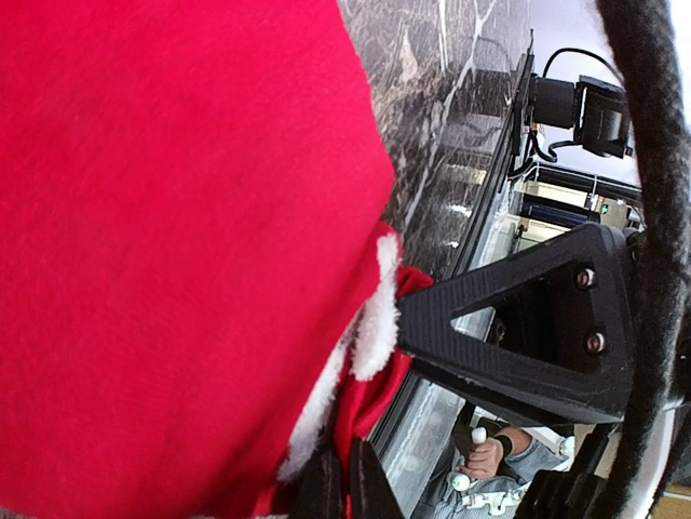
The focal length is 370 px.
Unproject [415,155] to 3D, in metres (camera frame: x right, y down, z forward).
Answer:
(0.025, -0.034, 0.114)

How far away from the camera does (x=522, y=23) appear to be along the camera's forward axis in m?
0.332

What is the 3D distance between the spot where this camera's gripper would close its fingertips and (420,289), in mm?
51

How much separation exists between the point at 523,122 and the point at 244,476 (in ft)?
1.352

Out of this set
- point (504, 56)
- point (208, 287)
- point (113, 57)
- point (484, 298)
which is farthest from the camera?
point (504, 56)

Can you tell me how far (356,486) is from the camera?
0.066m

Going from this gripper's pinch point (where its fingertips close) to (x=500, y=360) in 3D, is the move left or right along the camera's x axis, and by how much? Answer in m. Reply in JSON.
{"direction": "right", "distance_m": 0.044}

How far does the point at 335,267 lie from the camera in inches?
3.16

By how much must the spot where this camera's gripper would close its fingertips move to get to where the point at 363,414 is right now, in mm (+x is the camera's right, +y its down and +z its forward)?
(5, -11, 2)

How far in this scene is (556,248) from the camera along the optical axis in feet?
0.339

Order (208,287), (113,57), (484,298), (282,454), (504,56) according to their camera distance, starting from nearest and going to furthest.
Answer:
1. (113,57)
2. (208,287)
3. (282,454)
4. (484,298)
5. (504,56)

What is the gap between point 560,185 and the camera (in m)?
0.670

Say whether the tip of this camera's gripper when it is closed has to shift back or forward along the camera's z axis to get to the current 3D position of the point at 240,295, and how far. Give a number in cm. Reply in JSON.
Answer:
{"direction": "back", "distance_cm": 3.0}

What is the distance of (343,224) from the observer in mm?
79

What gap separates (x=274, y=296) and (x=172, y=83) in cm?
4.0

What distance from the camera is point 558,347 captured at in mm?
110

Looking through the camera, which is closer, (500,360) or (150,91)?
(150,91)

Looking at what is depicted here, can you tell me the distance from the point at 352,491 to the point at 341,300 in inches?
1.67

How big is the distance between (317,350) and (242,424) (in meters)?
0.024

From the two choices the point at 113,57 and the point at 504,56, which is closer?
the point at 113,57

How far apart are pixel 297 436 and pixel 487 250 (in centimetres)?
27.6

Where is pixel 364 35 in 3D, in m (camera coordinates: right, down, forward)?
(0.006, -0.050, 0.072)

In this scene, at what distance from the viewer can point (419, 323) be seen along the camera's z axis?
0.330 feet

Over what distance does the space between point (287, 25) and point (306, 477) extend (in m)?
0.085

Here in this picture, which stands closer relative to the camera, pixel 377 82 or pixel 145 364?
pixel 145 364

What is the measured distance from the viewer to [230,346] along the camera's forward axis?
6.0cm

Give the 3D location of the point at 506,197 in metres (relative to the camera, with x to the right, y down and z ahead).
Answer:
(0.193, -0.072, 0.386)
